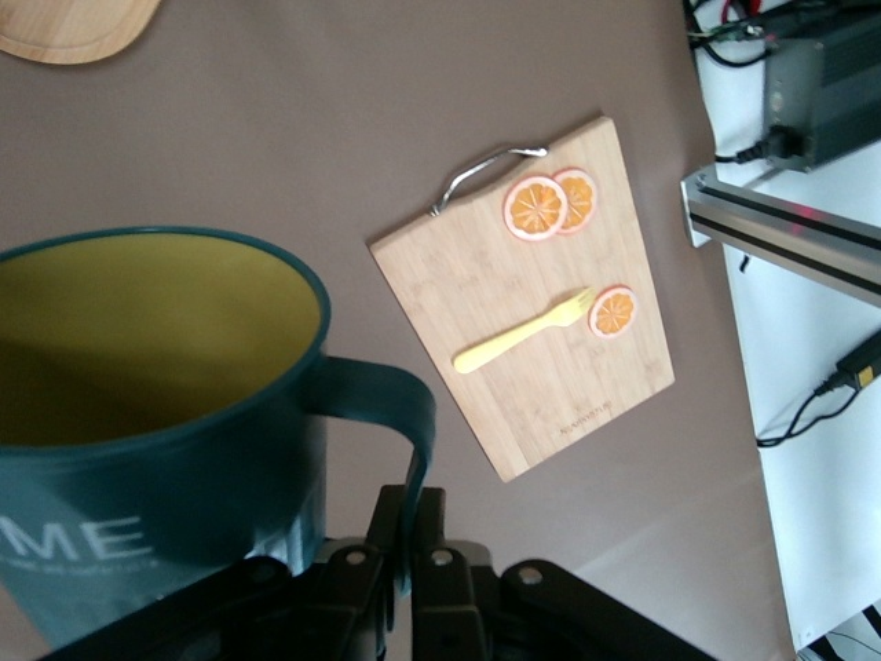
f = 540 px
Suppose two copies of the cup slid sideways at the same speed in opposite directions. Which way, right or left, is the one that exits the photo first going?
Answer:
left
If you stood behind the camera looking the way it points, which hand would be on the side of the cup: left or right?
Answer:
left
